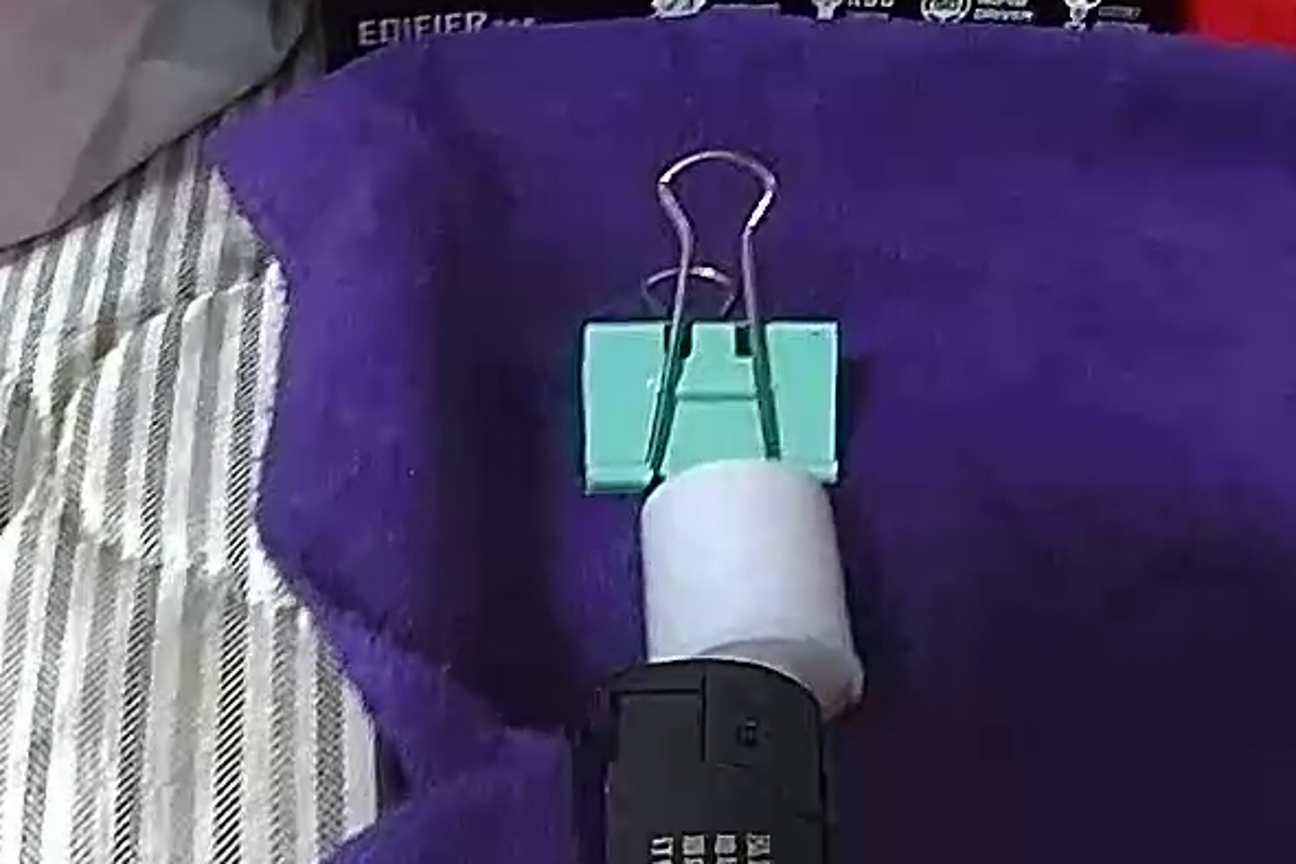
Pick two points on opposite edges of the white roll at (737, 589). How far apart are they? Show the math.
Physical size ≈ 2.8 cm
Edge pixels: (642, 593), (844, 586)
Size in pixels = √((844 − 642)² + (593 − 586)²) = 202 px
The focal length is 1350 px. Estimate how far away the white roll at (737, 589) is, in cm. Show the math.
Distance = focal length × physical size ÷ size in pixels = 1350 × 2.8 ÷ 202 = 18.7 cm
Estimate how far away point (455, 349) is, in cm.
20.3
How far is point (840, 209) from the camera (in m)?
0.256
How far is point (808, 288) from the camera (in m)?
0.250
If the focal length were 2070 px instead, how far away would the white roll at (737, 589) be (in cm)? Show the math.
Distance = focal length × physical size ÷ size in pixels = 2070 × 2.8 ÷ 202 = 28.7 cm
